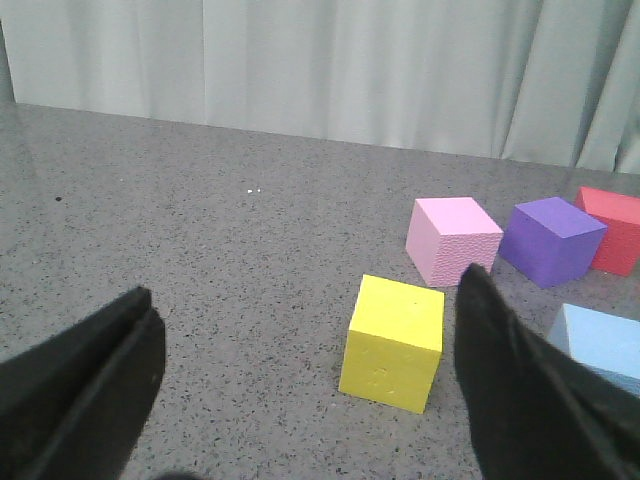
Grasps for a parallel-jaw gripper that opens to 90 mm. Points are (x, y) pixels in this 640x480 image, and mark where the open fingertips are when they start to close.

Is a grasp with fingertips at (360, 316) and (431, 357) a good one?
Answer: No

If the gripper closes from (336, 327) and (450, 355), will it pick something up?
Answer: Yes

